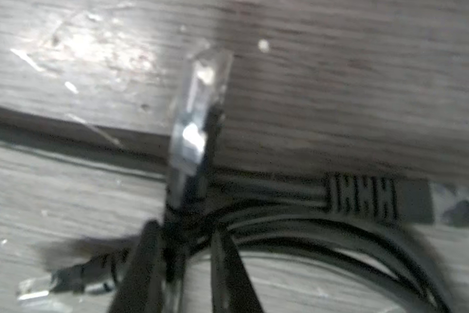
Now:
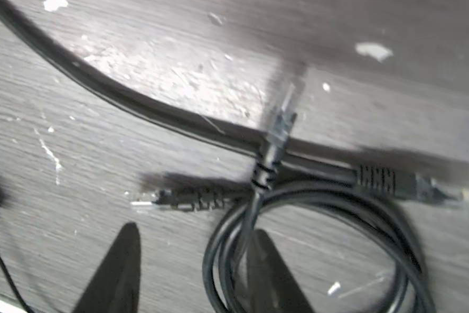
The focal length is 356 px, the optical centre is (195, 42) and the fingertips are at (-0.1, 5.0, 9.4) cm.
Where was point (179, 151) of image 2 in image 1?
[59, 176]
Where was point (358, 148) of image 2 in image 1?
[331, 139]
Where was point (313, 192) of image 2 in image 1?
[269, 224]
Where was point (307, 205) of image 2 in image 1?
[262, 246]
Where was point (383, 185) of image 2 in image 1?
[376, 201]
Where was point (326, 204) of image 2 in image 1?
[290, 241]
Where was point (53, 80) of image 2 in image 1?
out of view
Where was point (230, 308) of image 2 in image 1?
out of view
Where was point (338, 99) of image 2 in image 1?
[288, 62]
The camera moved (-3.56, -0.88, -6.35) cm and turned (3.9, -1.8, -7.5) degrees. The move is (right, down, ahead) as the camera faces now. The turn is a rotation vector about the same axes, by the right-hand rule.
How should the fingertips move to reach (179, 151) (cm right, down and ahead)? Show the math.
Match in image 1: (59, 176)
Lens distortion: small
Corrected for the turn = (59, 176) rotated by (-3.9, 1.8, 7.5) degrees = (50, 184)
Shift in x = 50 - 179 = -129 px
Pixels from centre = 50 - 195 = -145 px
Depth = (focal length * move right - pixels from centre * move ahead) / shift = (356 * (-3.56) - (-145) * (-6.35)) / (-129) = (-1267.36 - 920.75) / (-129) = -2188.11 / (-129) = 17.0 cm
Right of the camera: about -0.8 cm
Down from the camera: about 4.9 cm
From the fingertips = (right, down, depth) - fingertips = (-0.8, 4.9, 17.0) - (-0.1, 5.0, 9.4) = (-0.7, -0.1, 7.6) cm
Between the fingers? no
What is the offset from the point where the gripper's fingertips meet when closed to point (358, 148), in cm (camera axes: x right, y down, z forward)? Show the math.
Match in image 1: (331, 139)
Lens distortion: small, but non-square pixels can throw off triangulation
Estimated depth: about 15.1 cm
Right of the camera: about 6.9 cm
Down from the camera: about 4.2 cm
From the fingertips = (right, down, depth) - fingertips = (6.9, 4.2, 15.1) - (-0.1, 5.0, 9.4) = (7.0, -0.8, 5.7) cm
Between the fingers? no
